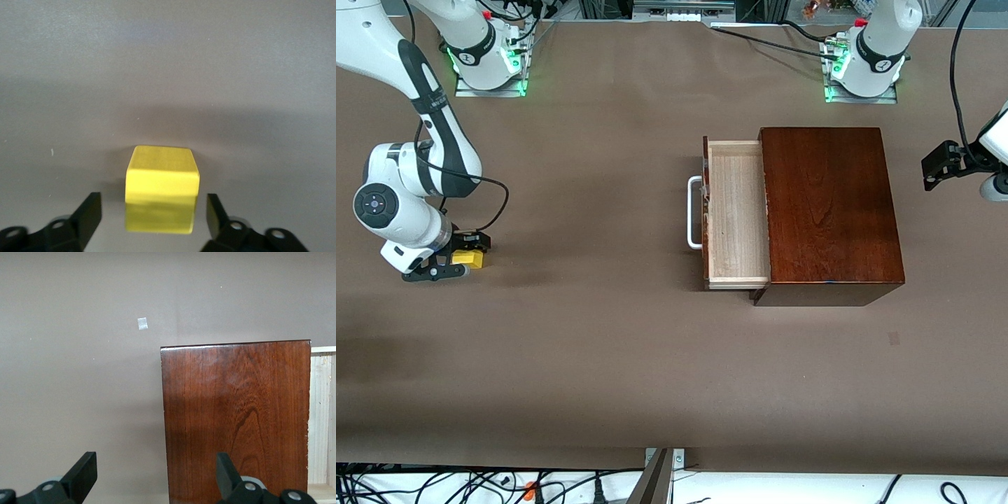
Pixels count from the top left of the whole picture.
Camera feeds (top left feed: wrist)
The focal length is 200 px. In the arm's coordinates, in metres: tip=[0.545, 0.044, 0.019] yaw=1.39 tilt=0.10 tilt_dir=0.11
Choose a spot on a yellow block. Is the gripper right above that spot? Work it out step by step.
Yellow block: at (162, 180)
Where the gripper would land: (155, 200)
Offset right in the image ~ 0.006 m
Offset up in the image ~ 0.029 m
Image right, in the arm's axes = (cos(yaw), sin(yaw)) = (cos(1.39), sin(1.39)) = (0.180, 0.984)
Image up, in the arm's axes = (-sin(yaw), cos(yaw)) = (-0.984, 0.180)
Move = offset right * image right + offset up * image up = 0.006 * (0.180, 0.984) + 0.029 * (-0.984, 0.180) = (-0.027, 0.011) m
New position = tip + move = (0.545, 0.044) + (-0.027, 0.011) = (0.518, 0.055) m
Distance to move = sqrt((-0.027)**2 + 0.011**2) = 0.029 m
Lined up (within 0.02 m)? 0.029 >= 0.02, so no
